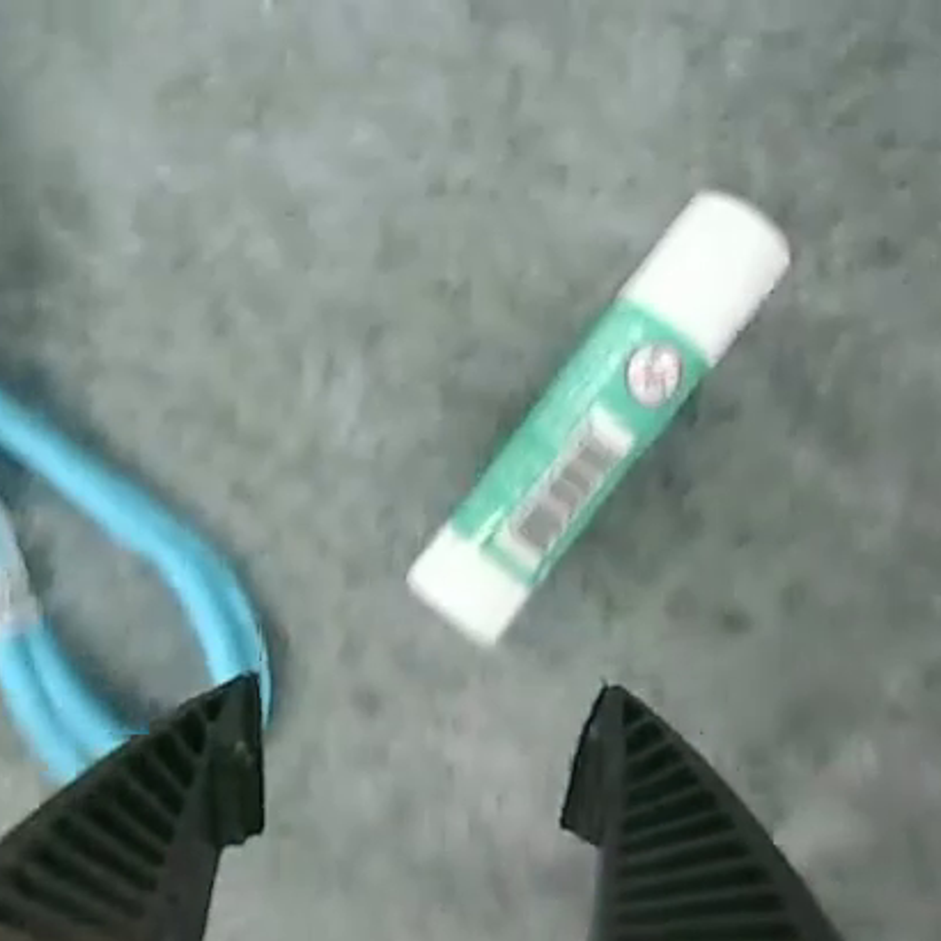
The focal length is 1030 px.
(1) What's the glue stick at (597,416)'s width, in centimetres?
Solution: 2.0 cm.
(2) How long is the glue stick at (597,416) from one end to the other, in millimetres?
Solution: 90 mm.
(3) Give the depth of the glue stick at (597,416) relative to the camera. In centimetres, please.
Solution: 18.2 cm.
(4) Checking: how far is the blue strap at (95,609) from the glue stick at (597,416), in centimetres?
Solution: 9.8 cm.
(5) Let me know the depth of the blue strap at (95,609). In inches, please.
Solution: 7.6 in.
